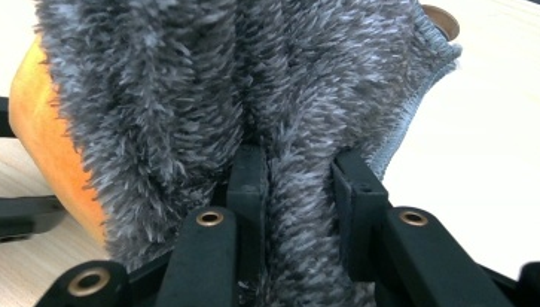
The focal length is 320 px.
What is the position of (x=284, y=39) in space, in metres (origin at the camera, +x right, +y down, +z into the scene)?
(0.004, -0.032, 0.090)

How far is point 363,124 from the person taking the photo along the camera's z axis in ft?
0.322

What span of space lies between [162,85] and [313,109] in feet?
0.135

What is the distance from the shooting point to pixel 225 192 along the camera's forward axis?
89mm

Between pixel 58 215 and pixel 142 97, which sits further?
pixel 58 215

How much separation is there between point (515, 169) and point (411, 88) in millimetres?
158

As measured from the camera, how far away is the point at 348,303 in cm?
8.4

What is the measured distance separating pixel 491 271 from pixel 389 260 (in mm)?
20

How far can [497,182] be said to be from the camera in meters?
0.219

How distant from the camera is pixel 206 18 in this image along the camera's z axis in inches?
2.82

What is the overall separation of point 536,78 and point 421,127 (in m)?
0.119

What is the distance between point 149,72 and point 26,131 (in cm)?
9.3

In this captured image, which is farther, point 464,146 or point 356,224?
point 464,146

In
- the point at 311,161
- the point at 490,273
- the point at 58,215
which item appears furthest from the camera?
the point at 58,215

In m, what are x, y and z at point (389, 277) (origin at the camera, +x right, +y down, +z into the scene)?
(0.026, 0.027, 0.071)

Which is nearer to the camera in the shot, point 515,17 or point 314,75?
point 314,75

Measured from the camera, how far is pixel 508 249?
198 millimetres

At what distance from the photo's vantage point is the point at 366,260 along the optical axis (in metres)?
0.080

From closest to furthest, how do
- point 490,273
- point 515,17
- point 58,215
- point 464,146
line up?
point 490,273 < point 58,215 < point 464,146 < point 515,17

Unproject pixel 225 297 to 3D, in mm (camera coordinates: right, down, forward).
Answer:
(-7, 22, 51)

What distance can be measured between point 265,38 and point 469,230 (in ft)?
0.619

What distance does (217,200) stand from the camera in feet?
0.288

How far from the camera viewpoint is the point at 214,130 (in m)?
0.087
